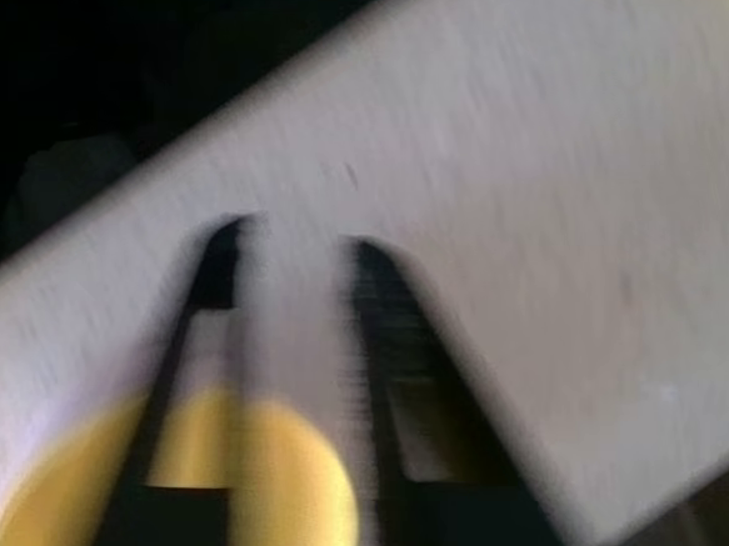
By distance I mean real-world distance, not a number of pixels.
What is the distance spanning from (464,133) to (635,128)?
0.260ft

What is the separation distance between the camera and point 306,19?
268mm

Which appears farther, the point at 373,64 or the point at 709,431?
the point at 709,431

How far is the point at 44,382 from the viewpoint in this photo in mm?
274

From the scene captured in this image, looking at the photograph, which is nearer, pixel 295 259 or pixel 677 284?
pixel 295 259

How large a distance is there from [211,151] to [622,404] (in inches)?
9.58

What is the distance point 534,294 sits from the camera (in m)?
0.361

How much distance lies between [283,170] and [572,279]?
146 millimetres

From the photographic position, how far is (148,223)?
0.881 feet

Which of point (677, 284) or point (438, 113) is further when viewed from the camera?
point (677, 284)

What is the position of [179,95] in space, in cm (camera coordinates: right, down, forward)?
(-5.9, -5.7, 25.7)

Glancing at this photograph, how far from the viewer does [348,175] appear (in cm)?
29.8

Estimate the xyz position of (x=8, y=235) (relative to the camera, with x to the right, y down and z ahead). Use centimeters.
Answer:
(-11.3, -1.2, 24.6)

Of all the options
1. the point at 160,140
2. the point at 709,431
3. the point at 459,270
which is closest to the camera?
the point at 160,140

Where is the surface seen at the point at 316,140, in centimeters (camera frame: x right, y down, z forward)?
(-1.7, -4.6, 28.8)

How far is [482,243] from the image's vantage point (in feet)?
1.110

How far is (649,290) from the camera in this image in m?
0.390

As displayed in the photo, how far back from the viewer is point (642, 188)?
36.4 cm

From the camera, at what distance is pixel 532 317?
365 millimetres

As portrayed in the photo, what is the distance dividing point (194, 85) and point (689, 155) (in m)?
0.218

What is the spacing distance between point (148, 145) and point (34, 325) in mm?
73

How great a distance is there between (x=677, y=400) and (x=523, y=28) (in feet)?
0.694

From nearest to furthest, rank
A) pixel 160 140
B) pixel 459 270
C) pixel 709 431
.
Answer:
pixel 160 140 < pixel 459 270 < pixel 709 431
